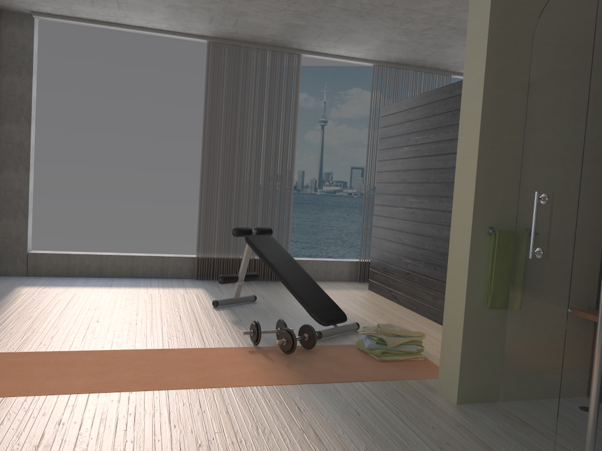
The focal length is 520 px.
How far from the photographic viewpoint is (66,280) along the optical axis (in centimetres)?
556

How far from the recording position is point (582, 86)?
2.13m

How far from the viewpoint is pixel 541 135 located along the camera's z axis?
7.68 ft

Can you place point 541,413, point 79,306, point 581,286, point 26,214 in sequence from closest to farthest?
point 581,286 < point 541,413 < point 79,306 < point 26,214

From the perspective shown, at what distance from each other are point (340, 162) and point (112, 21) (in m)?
30.5

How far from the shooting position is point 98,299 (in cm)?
478

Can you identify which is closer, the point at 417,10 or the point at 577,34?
the point at 577,34

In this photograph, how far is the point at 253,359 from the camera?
336cm

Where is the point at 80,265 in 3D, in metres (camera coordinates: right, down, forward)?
(-2.44, 0.45, 5.76)

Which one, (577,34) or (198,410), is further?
(198,410)

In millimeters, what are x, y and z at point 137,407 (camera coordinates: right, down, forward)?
(-797, 886, 2539)

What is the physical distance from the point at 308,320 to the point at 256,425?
2.09 metres

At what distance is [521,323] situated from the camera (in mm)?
2413

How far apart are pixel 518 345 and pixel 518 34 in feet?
5.28

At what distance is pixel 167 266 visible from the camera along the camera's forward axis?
6.02m

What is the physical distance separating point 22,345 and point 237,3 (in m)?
3.33

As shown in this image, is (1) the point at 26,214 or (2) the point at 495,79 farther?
(1) the point at 26,214

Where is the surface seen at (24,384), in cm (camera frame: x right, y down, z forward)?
(-144, 83, 272)

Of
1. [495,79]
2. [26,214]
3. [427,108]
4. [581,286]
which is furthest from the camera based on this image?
[26,214]

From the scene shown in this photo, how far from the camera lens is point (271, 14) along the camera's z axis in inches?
195

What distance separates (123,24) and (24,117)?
56.3 inches

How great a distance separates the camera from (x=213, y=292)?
17.8 feet

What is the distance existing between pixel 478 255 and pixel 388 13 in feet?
9.38
